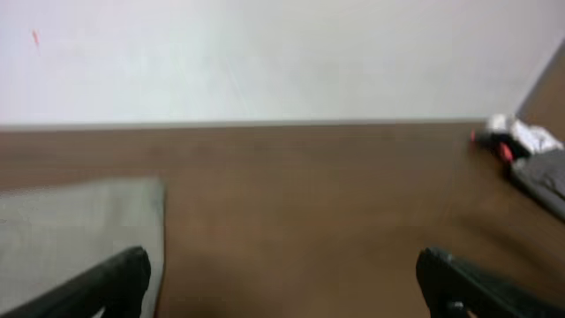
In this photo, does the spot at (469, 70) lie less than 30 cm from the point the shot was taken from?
No.
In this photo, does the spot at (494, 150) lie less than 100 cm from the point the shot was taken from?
Yes.
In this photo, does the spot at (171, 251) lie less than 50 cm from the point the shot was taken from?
Yes.
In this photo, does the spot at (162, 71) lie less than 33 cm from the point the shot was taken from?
No.
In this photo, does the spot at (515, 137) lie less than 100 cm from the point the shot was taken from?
Yes.
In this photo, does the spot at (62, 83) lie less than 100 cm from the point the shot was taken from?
Yes.
